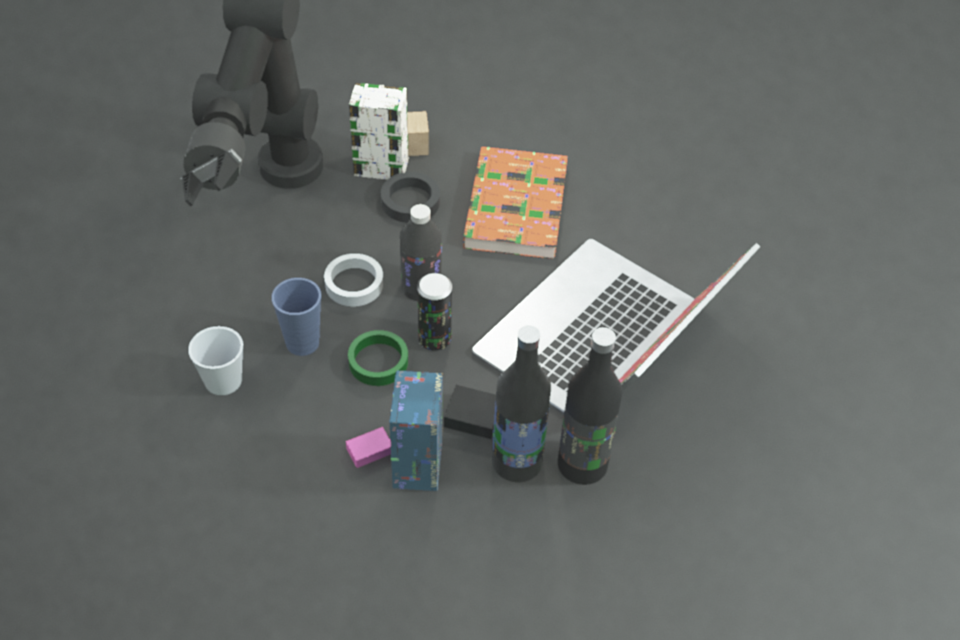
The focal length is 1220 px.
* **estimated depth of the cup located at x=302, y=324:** 1.87 meters
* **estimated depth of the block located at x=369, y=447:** 1.81 meters
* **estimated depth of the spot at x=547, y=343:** 1.95 meters
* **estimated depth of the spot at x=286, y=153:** 2.14 meters
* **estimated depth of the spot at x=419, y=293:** 1.86 meters
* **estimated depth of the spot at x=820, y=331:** 2.00 meters
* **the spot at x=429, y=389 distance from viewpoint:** 1.69 meters
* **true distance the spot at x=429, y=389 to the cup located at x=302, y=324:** 0.28 meters
